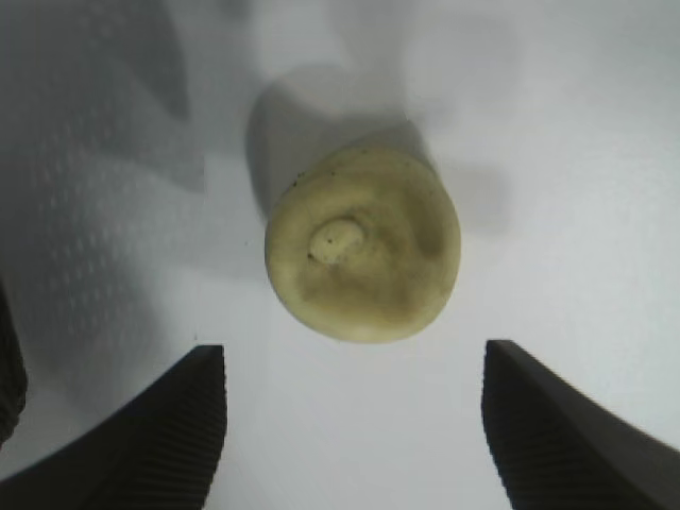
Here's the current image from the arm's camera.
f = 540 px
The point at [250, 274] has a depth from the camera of 19.9 centimetres.
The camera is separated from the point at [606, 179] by 17.3 centimetres.
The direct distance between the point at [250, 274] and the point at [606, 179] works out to 12.4 centimetres.
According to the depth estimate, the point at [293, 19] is 17.2 centimetres from the camera.
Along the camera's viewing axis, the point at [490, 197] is 17.9 centimetres out.
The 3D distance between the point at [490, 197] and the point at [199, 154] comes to 9.9 centimetres.
